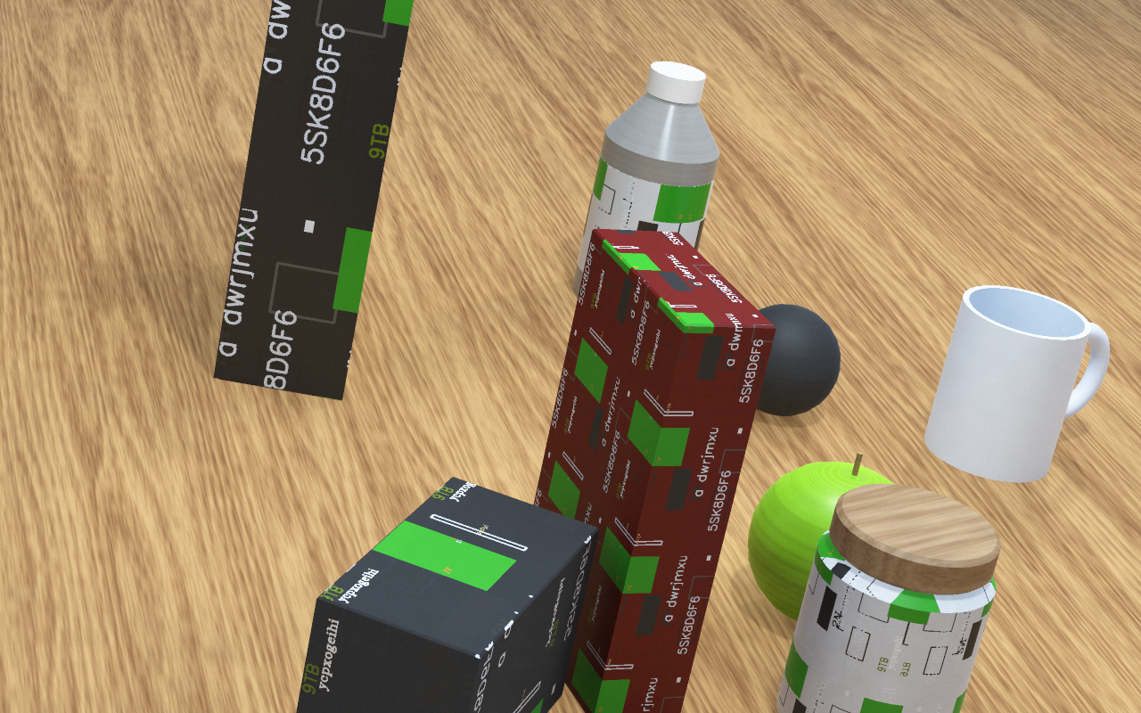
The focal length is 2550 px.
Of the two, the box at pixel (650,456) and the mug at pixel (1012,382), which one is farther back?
mug

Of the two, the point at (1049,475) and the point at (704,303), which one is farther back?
point at (1049,475)

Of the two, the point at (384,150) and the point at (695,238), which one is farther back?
point at (695,238)

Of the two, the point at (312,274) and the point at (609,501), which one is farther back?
point at (312,274)

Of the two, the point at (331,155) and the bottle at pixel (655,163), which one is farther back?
bottle at pixel (655,163)

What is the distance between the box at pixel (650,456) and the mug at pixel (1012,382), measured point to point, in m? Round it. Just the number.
0.37

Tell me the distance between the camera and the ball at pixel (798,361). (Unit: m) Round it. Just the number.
1.26

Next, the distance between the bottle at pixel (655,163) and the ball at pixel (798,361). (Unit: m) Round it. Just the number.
0.15

